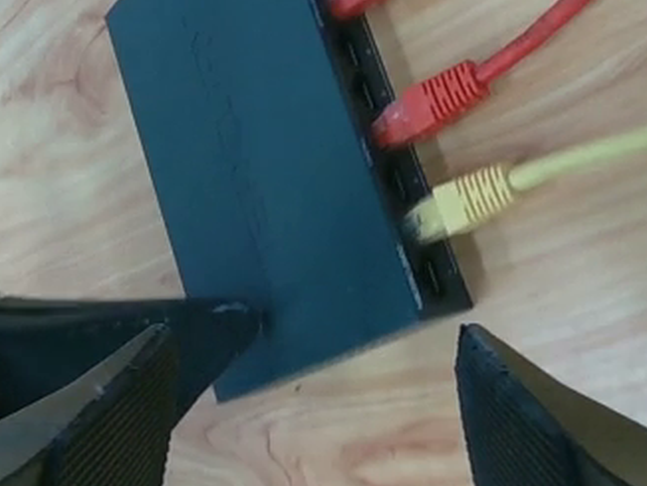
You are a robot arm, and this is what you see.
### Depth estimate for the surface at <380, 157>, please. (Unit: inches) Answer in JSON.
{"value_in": 8.6}

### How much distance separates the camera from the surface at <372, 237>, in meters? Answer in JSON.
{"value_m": 0.215}

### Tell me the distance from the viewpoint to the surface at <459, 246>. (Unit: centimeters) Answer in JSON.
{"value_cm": 22.5}

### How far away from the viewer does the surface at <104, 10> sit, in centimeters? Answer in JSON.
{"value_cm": 35.3}

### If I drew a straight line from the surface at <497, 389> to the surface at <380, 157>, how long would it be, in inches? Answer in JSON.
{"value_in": 4.3}

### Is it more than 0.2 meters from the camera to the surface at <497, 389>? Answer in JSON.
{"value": false}

